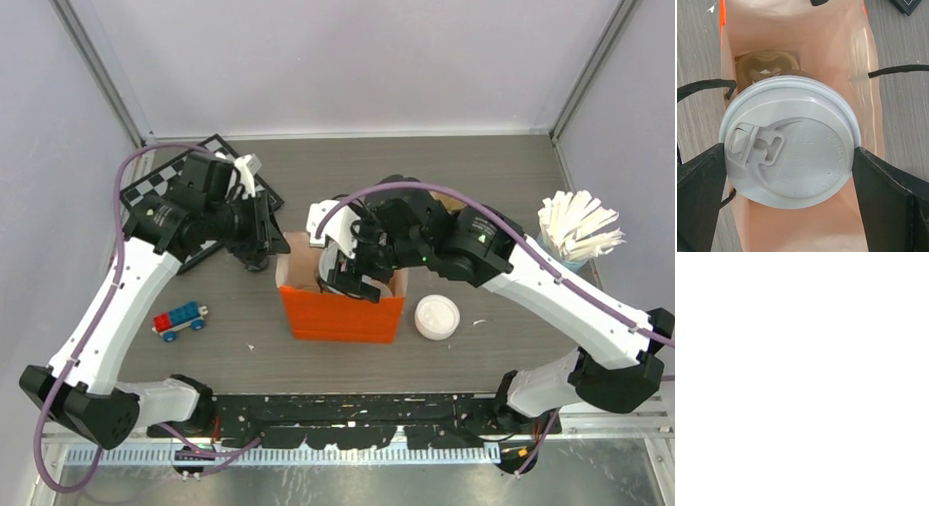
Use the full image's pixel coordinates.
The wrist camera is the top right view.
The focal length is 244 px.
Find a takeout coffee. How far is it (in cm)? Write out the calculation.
Position in the image: (790, 142)
Opposite edges: (775, 76), (806, 206)
Size in the image = sqrt((806 - 775)^2 + (206 - 76)^2) = 134 px
Real size ≈ 8.3 cm
Depth = focal length * real size / size in the image = 244 * 8.3 / 134 = 15.1 cm
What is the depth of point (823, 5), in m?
0.202
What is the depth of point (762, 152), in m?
0.137
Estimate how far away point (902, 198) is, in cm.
7.9
